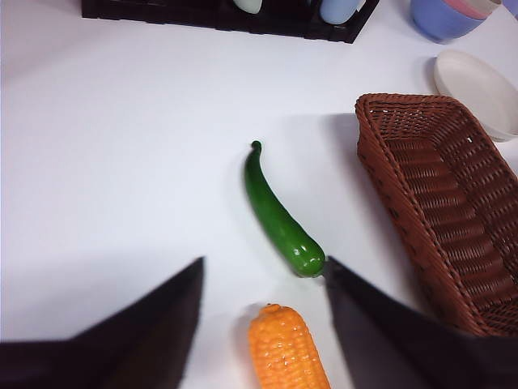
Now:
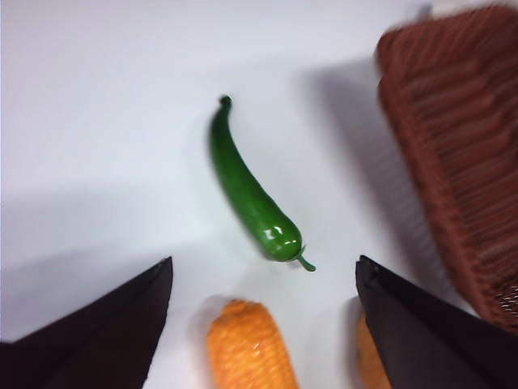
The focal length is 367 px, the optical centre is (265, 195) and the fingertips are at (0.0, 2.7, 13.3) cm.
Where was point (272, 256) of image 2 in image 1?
[300, 272]
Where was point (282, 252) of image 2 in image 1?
[308, 268]
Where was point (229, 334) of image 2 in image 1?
[266, 328]
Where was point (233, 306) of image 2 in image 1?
[268, 307]
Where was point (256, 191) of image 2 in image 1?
[285, 217]
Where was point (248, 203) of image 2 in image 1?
[278, 226]
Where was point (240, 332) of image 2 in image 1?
[275, 326]
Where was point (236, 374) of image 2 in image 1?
[273, 360]
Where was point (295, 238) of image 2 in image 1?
[319, 256]
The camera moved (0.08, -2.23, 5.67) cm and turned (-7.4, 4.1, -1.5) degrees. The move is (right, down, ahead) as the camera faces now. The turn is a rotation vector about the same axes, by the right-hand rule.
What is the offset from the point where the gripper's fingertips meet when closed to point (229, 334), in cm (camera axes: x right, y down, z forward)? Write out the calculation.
Match in image 1: (266, 328)
Lens distortion: small
With the camera's turn undone = (266, 328) rotated by (7.4, -4.1, 1.5) degrees = (237, 276)
Disparity in y = 276 - 334 = -58 px
Pixels from centre = 276 - 195 = 81 px
Depth = (focal length * move down - pixels from centre * move ahead) / disparity = (367 * (-2.23) - 81 * 5.67) / (-58) = (-818.41 - 459.27) / (-58) = -1277.68 / (-58) = 22.0 cm
Right of the camera = (x - centre x) * depth / focal length = (229 - 265) * 22.0 / 367 = -2.2 cm
Down from the camera = (y - centre y) * depth / focal length = (334 - 195) * 22.0 / 367 = 8.3 cm
From the fingertips = (right, down, depth) - fingertips = (-2.2, 8.3, 22.0) - (0.0, 2.7, 13.3) = (-2.2, 5.6, 8.7) cm
Between the fingers? no
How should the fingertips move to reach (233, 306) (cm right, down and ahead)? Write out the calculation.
Match in image 1: (268, 307)
Lens distortion: small
With the camera's turn undone = (268, 307) rotated by (7.4, -4.1, 1.5) degrees = (240, 257)
Disparity in y = 257 - 306 = -49 px
Pixels from centre = 257 - 195 = 62 px
Depth = (focal length * move down - pixels from centre * move ahead) / disparity = (367 * (-2.23) - 62 * 5.67) / (-49) = (-818.41 - 351.54) / (-49) = -1169.95 / (-49) = 23.9 cm
Right of the camera = (x - centre x) * depth / focal length = (233 - 265) * 23.9 / 367 = -2.1 cm
Down from the camera = (y - centre y) * depth / focal length = (306 - 195) * 23.9 / 367 = 7.2 cm
From the fingertips = (right, down, depth) - fingertips = (-2.1, 7.2, 23.9) - (0.0, 2.7, 13.3) = (-2.1, 4.5, 10.6) cm
Between the fingers? no
